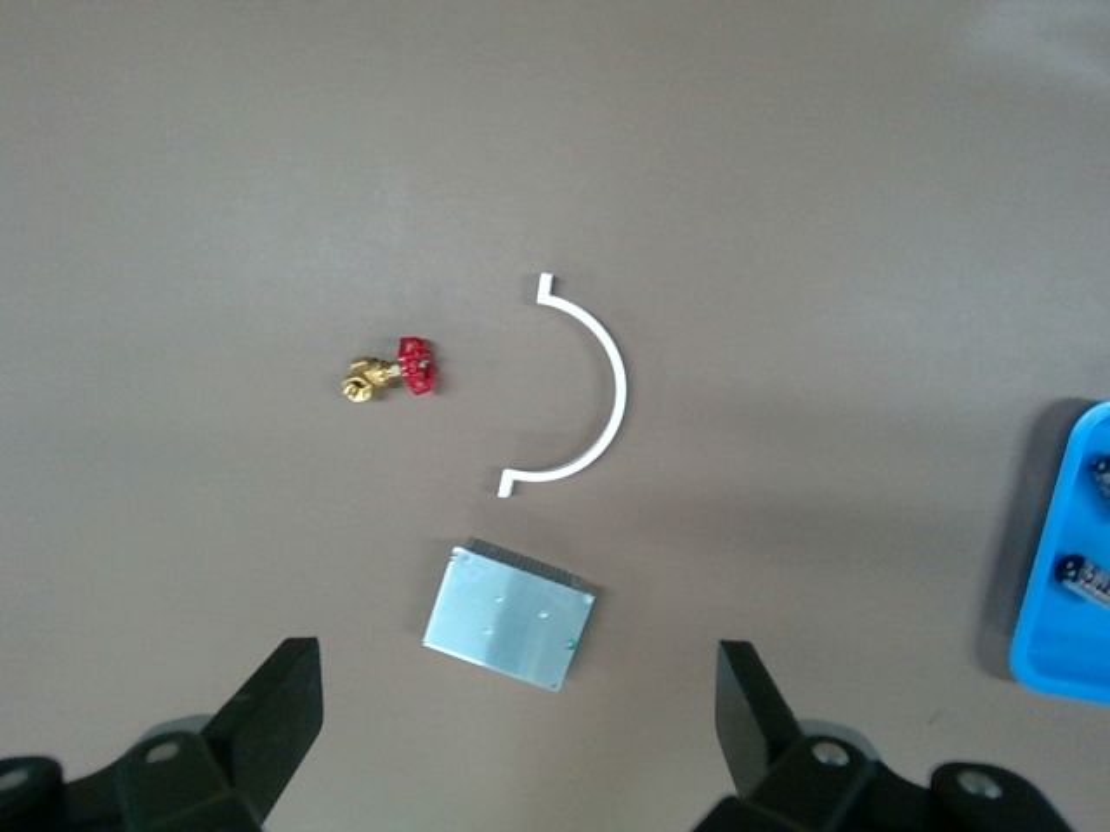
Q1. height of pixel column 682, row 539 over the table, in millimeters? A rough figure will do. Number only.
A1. 0

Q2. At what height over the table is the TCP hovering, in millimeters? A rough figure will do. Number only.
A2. 444

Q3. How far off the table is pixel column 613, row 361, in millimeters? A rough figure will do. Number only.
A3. 15

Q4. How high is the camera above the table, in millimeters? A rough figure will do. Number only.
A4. 598

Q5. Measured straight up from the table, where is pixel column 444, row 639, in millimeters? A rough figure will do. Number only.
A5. 35

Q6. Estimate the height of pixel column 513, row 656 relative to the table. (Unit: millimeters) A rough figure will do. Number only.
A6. 36

